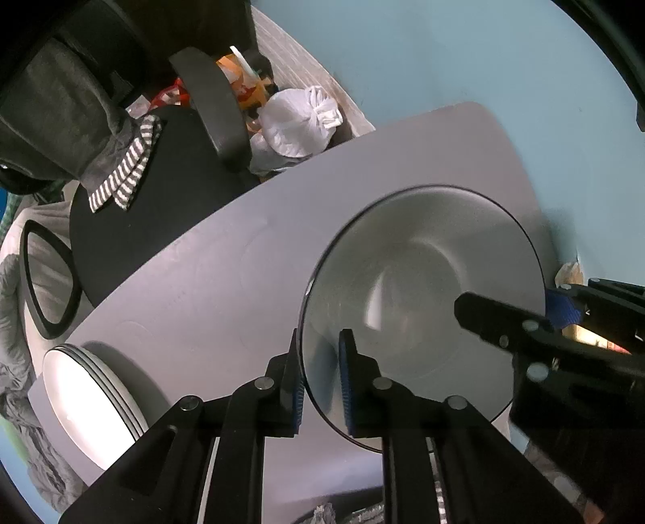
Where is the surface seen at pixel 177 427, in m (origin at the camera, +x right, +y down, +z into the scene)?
(-0.043, 0.044, 0.049)

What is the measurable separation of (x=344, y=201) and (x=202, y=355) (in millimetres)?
177

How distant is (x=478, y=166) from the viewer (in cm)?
20.0

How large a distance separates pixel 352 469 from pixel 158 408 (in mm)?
217

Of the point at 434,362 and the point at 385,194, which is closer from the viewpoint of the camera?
the point at 434,362

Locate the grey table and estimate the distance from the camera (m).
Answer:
(202, 282), 0.182 m

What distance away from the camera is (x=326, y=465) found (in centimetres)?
20.2

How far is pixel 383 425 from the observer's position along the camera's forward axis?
0.060 metres

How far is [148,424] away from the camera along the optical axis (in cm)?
18.0

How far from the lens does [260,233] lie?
185 millimetres

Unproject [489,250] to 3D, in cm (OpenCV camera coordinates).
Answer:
(7.8, -1.1, 10.4)

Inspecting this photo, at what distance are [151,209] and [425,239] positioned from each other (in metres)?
0.481

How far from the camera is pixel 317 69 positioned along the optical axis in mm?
474

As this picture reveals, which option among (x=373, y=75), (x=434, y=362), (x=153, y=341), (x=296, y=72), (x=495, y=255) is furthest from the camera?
(x=296, y=72)

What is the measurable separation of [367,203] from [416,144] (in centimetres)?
7.7

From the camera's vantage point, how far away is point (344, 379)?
80 millimetres

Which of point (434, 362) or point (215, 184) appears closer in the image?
point (434, 362)

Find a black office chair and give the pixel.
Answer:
(161, 194)

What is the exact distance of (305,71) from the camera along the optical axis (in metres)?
0.524

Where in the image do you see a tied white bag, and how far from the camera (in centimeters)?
[298,121], 49.6 centimeters
